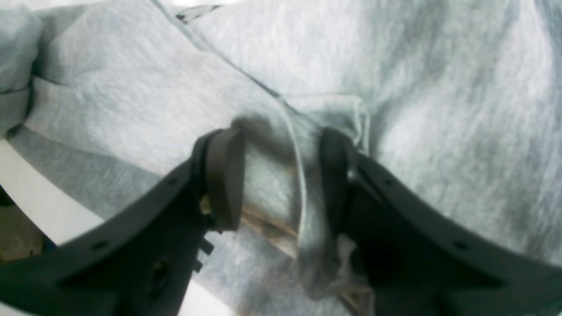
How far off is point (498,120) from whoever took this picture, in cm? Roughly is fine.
Approximately 9 cm.
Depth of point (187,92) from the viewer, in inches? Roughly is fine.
Approximately 5 in.
